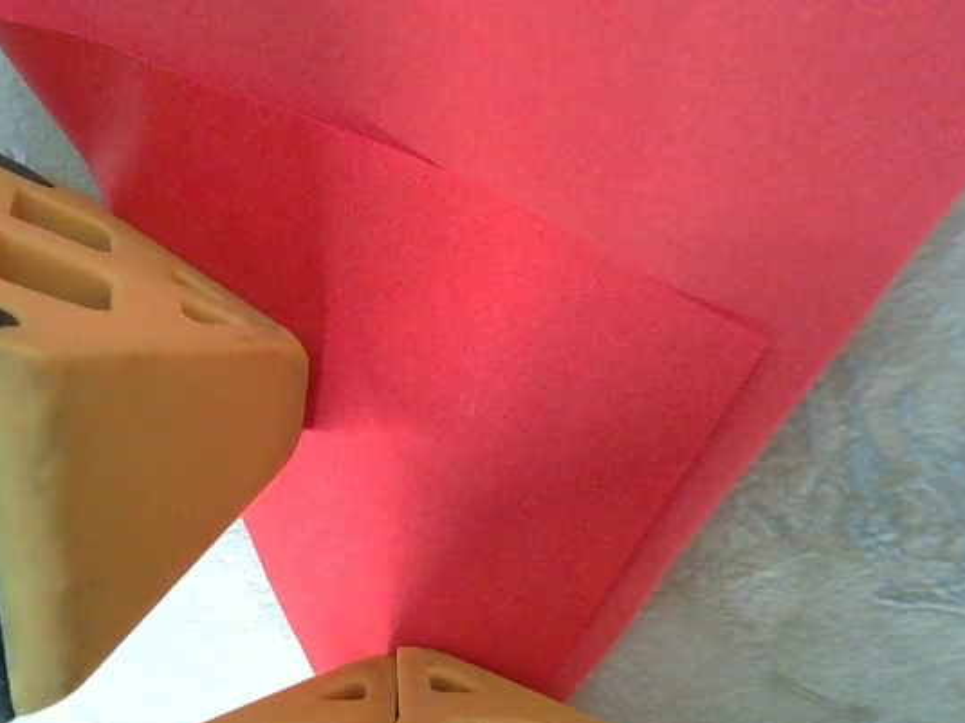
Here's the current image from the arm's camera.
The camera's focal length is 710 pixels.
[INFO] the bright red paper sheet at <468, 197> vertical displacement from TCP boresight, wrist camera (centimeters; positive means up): +6
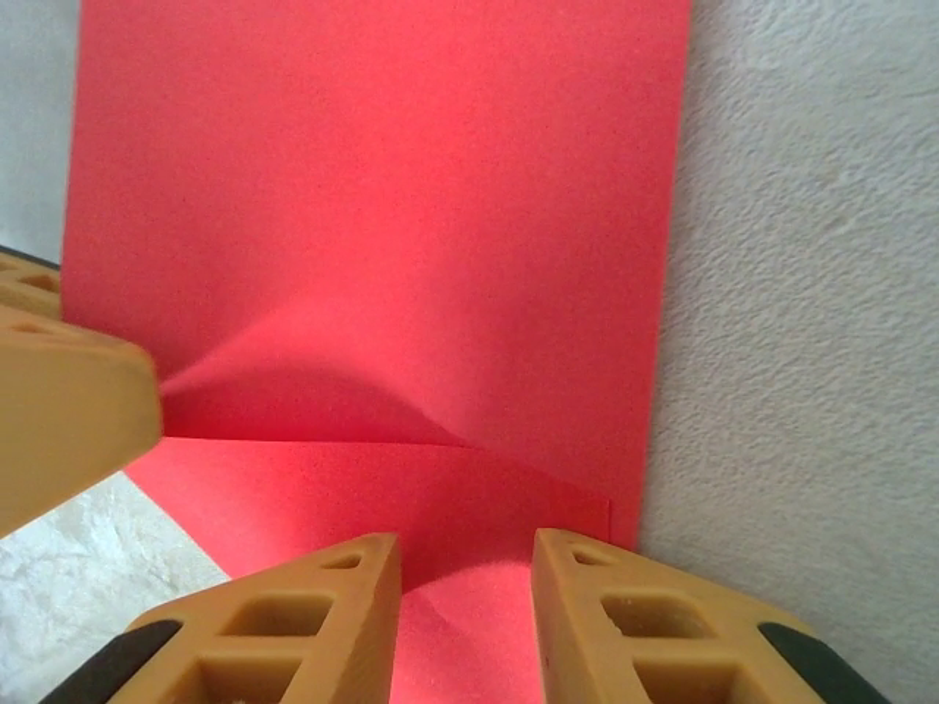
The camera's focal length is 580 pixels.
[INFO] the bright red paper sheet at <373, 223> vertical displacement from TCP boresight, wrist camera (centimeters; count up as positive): +5
